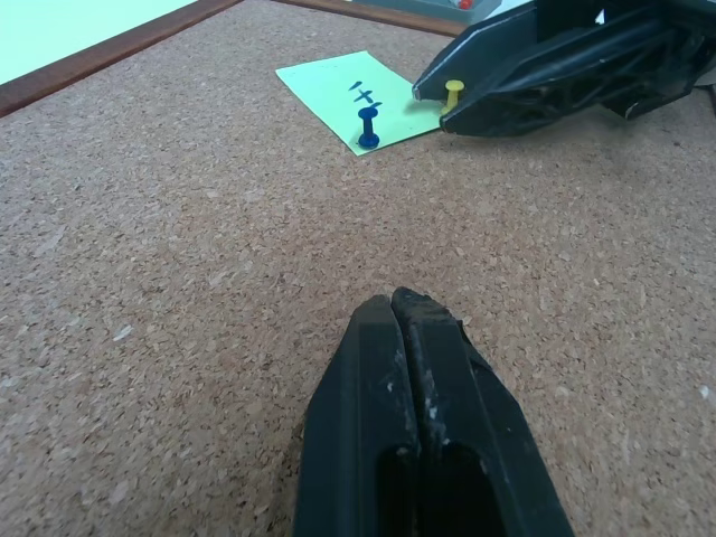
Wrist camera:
Need depth of the surface at (563,171) from the camera. No need to be exact. -> Close to 16cm.
Find the distance between the surface at (36,129) and the camera. No need to be exact. -> I'd say 16cm.
How far is the surface at (88,425) to the surface at (36,129)? No need to be exact. -> 13cm or so.
I want to know how far the surface at (88,425) is from the camera. No need to be exact. -> Its depth is about 9cm.
Am I right that the surface at (284,144) is closer to the camera than the surface at (139,327), or not? Reply YES or NO. -> NO.
I want to know how far the surface at (280,404) is from the camera. No need to be exact. -> Approximately 9cm.
At what distance from the camera does the surface at (562,492) appear? No need to be exact. -> 8cm.
